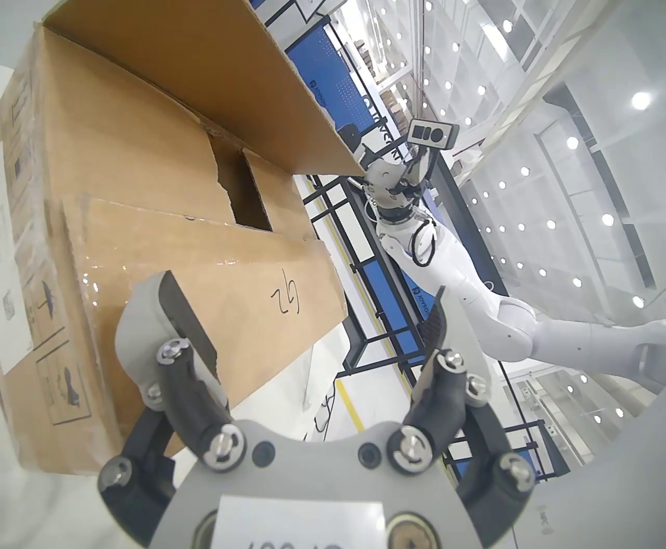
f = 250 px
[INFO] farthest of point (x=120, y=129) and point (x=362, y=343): Point (x=362, y=343)
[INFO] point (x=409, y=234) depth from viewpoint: 415 mm
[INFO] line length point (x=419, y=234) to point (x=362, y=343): 1067 mm
